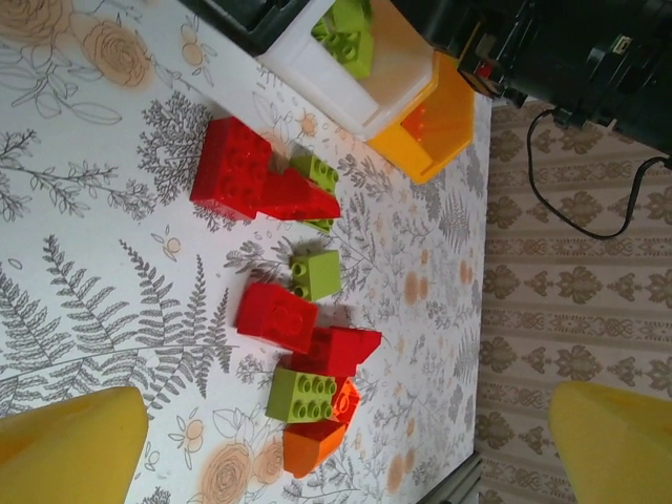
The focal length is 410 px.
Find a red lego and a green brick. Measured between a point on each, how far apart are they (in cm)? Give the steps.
Red lego: at (232, 172), depth ≈ 21.6 cm
Green brick: at (299, 399), depth ≈ 26.6 cm
Difference in the image plane ≈ 14.1 cm
Depth difference = 26.6 - 21.6 = 5.0 cm
Straight-line distance = √(difference in the image plane² + depth difference²) = √(14.1² + 5.0²) = 15.0 cm
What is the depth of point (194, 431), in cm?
21.9
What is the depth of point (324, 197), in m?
0.243
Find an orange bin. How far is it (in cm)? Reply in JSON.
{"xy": [427, 135], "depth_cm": 41.2}
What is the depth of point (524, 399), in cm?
74.6
